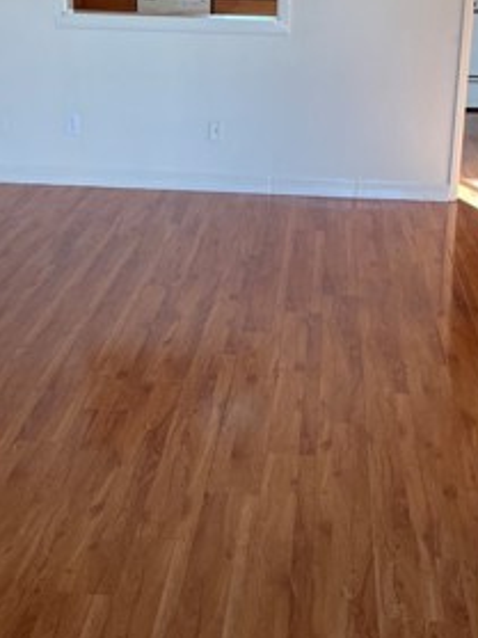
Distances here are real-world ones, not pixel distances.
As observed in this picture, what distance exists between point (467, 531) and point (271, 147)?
364 centimetres

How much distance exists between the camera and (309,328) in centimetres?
414

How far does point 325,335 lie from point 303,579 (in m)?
1.64

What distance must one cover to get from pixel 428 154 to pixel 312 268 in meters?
1.49

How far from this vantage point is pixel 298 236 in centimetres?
532

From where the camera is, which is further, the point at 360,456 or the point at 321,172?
the point at 321,172

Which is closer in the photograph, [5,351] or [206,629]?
[206,629]

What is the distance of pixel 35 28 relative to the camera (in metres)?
5.88

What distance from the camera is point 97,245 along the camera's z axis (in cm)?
509

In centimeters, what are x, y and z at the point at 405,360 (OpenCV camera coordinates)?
(62, 15, 384)

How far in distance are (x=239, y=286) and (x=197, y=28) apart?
1.95 meters

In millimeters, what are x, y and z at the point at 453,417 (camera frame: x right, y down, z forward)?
(701, 319, 3389)

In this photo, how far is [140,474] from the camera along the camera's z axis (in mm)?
3015

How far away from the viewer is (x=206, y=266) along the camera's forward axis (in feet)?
15.9

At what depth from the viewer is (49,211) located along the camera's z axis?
565 centimetres

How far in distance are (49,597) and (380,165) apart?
4040 mm

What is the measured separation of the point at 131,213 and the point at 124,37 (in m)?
1.06

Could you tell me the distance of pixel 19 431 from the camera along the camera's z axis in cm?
327

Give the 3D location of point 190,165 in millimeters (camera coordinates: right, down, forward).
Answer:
(-282, -904, 6096)

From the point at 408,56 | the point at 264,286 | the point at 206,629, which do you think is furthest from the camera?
the point at 408,56

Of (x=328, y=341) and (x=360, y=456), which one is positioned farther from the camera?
(x=328, y=341)

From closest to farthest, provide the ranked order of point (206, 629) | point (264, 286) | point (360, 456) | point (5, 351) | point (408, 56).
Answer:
point (206, 629)
point (360, 456)
point (5, 351)
point (264, 286)
point (408, 56)

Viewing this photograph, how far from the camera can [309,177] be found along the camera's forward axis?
605cm
